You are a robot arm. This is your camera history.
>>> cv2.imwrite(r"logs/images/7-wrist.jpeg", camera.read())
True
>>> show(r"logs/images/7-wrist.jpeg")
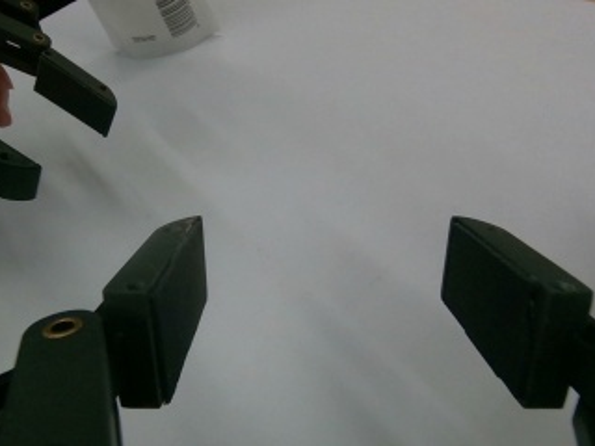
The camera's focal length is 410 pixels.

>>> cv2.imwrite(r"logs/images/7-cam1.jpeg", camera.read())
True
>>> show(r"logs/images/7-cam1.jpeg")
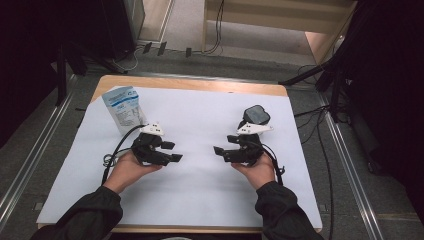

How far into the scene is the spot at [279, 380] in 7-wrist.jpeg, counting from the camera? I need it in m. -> 0.167 m.
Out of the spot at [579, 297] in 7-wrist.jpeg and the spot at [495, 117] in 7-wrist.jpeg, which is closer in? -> The spot at [579, 297] in 7-wrist.jpeg.
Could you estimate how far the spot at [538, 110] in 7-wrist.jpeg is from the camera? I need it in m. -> 0.228 m.
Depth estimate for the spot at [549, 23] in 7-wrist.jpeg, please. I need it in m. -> 0.273 m.
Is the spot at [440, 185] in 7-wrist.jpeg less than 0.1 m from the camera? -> No.
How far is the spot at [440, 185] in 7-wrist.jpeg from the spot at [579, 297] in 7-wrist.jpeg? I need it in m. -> 0.149 m.
